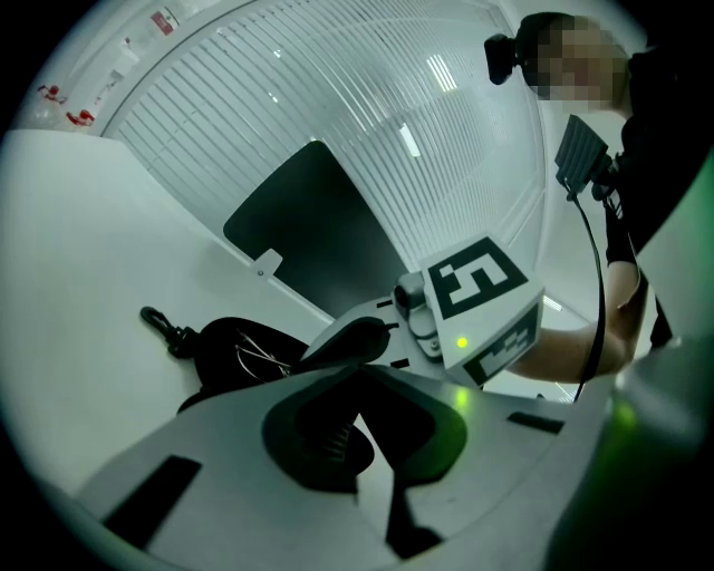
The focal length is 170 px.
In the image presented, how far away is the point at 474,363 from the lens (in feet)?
0.214

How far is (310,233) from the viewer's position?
29.5 cm

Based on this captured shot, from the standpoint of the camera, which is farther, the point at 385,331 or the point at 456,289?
the point at 385,331

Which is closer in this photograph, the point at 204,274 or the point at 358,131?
the point at 204,274

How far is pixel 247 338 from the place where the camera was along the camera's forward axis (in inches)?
5.07

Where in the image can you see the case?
[230,351]

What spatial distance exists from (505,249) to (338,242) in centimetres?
28.5

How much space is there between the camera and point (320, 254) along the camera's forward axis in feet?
1.064

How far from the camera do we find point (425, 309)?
0.112m

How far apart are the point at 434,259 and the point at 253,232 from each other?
27.4 cm

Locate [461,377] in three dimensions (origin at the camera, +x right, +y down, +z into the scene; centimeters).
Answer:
(5.1, 4.5, 6.9)

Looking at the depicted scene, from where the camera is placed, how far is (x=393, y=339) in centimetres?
12.6

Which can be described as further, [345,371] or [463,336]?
[345,371]

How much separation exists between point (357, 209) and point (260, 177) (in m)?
0.187

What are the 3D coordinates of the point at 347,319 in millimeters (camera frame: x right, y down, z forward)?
(-8, 31, 153)

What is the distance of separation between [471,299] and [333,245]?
0.283 m

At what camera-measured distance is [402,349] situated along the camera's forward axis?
11.7cm

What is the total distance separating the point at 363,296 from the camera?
42.5 cm
